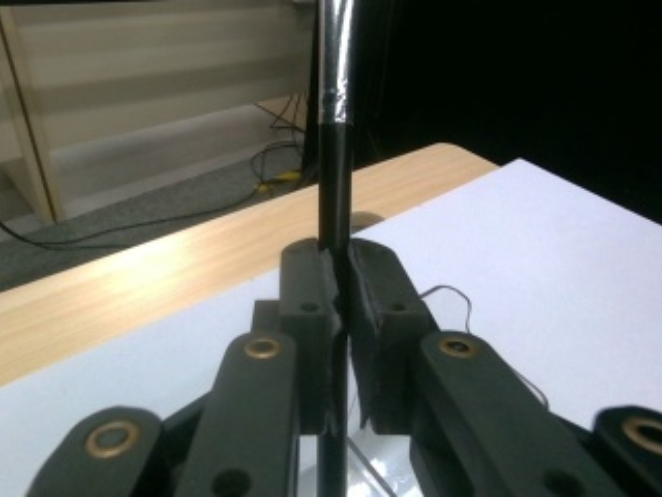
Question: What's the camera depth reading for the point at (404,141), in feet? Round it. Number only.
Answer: 5

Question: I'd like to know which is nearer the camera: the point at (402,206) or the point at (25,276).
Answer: point at (402,206)

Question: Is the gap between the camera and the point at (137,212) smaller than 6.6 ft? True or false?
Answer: true

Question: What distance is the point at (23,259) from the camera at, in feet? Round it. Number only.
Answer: 4

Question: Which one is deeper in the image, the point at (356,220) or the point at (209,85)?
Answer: point at (209,85)

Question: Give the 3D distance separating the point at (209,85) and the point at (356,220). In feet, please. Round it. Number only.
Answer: 4

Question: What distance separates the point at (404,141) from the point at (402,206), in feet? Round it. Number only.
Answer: 3

